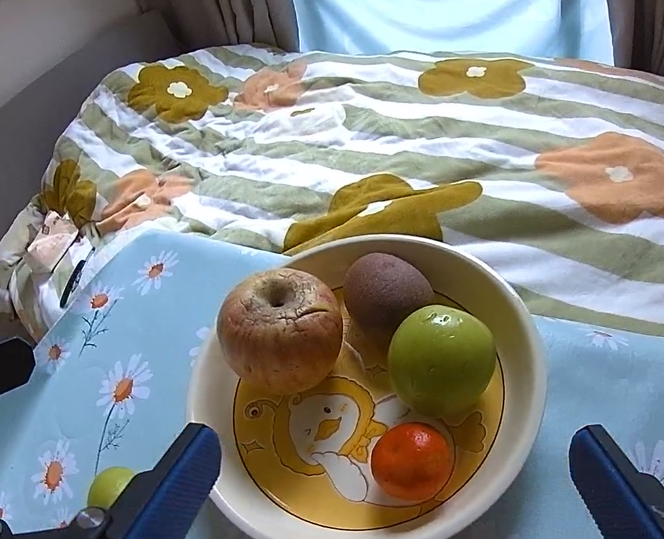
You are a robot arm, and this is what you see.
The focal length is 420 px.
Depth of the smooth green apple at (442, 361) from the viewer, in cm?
18.0
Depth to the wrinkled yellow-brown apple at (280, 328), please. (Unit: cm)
20.2
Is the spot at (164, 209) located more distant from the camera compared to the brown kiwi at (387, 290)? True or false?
True.
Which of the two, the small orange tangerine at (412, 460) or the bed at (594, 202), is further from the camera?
bed
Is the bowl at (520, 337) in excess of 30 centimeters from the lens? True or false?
False.
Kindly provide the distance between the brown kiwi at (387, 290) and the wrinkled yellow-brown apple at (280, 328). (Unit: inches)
2.6
